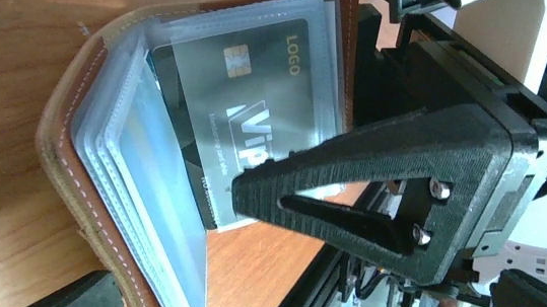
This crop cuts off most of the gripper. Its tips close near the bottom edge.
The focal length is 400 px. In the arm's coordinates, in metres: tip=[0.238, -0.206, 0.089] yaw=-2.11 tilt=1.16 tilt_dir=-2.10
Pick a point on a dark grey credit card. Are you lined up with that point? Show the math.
Dark grey credit card: pixel (246, 82)
Going straight down, the gripper lands at: (72, 220)
Gap right in the image ≈ 0.054 m
Gap up in the image ≈ 0.035 m
Image right, in the arm's axes = (cos(yaw), sin(yaw)) = (cos(-2.11), sin(-2.11)) = (-0.513, -0.858)
Image up, in the arm's axes = (-sin(yaw), cos(yaw)) = (0.858, -0.513)
Move = gap right × image right + gap up × image up = 0.054 × (-0.513, -0.858) + 0.035 × (0.858, -0.513) = (0.002, -0.064) m
New position = tip + move = (0.238, -0.206) + (0.002, -0.064) = (0.240, -0.270) m
Distance to move = √(0.002² + (-0.064)²) = 0.064 m
Lined up (within 0.02 m)? 0.064 ≥ 0.02, so no
